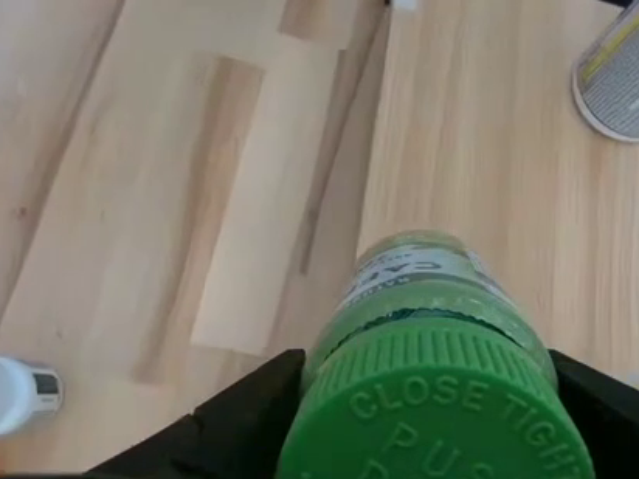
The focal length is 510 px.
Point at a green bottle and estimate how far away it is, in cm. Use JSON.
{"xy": [431, 406], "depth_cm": 6.2}
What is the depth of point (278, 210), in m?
0.300
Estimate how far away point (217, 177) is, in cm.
29.7
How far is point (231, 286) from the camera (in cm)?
28.5
